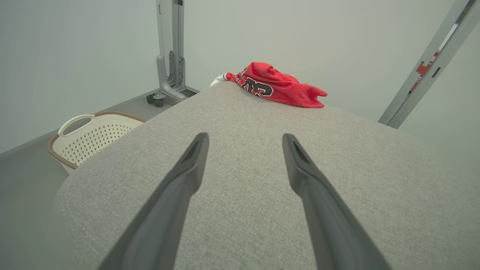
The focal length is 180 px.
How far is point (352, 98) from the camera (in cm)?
70.2
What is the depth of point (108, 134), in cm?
63.8
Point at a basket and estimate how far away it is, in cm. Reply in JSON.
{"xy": [90, 137], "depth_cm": 59.9}
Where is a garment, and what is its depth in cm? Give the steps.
Position in the image: (275, 86)
Edge pixels: (266, 99), (274, 68)
Size in pixels = sqrt((274 - 266)^2 + (99 - 68)^2) = 32 px
Physical size: about 7.4 cm
Depth = focal length * physical size / size in pixels = 180 * 7.4 / 32 = 41.6 cm
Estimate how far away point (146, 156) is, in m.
0.248
